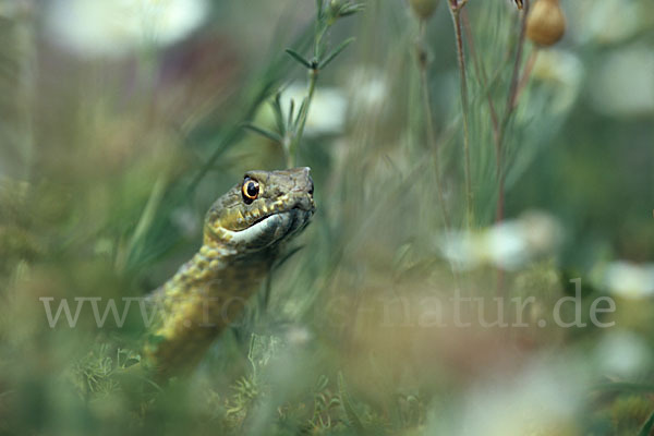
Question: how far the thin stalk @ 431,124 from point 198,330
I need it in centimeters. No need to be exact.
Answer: Approximately 10 cm.

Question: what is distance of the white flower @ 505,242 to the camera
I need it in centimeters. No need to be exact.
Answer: Approximately 44 cm.

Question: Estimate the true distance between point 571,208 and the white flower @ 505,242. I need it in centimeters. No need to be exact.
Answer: Approximately 12 cm.

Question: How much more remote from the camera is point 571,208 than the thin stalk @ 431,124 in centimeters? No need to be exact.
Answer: Approximately 16 cm.

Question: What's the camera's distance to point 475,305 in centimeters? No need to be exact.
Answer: Approximately 40 cm.

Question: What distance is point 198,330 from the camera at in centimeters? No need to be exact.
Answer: Approximately 39 cm.

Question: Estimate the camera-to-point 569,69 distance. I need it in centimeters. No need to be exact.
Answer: Approximately 55 cm.

